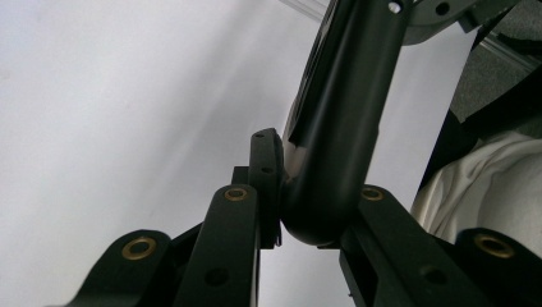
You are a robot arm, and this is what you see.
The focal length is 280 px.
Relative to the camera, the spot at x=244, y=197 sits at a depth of 7.8 centimetres.
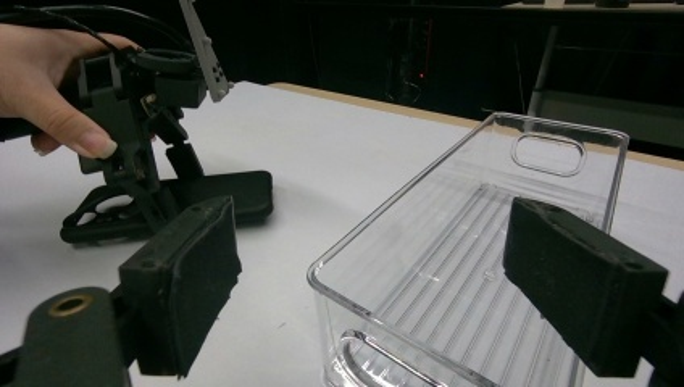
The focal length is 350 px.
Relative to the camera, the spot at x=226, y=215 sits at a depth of 8.9 centimetres.
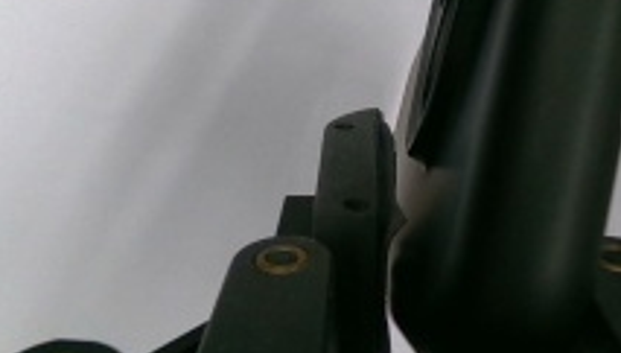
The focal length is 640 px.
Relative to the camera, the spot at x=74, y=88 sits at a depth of 24.1 centimetres.
